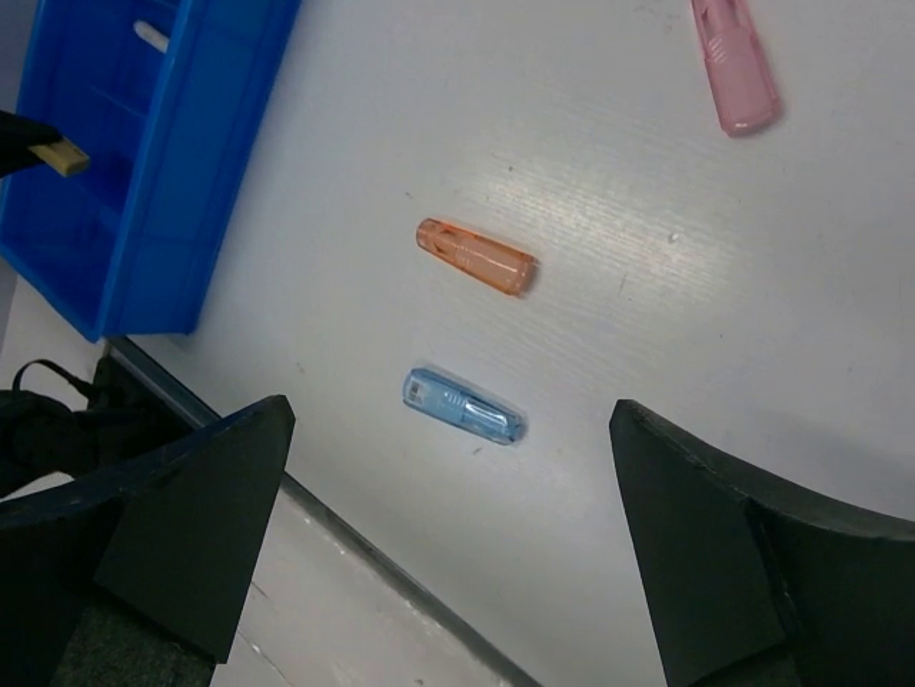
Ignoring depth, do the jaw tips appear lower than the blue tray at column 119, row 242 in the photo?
yes
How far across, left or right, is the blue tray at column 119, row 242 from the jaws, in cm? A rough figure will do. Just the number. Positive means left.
25
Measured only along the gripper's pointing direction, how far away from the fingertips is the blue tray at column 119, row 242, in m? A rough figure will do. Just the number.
0.23
